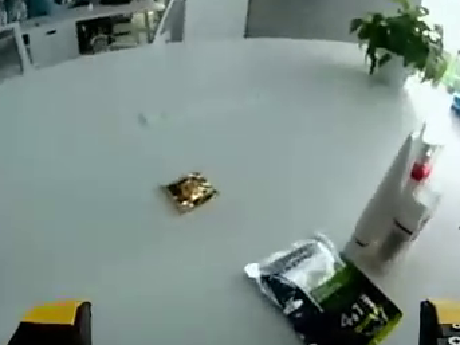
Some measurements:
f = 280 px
Q: In a right-to-left scan of the image, is the potted plant met before or after the midpoint?
(A) before (B) after
A: A
Q: Should the camera pan right to bring the potted plant to the centre of the shot?
(A) yes (B) no
A: A
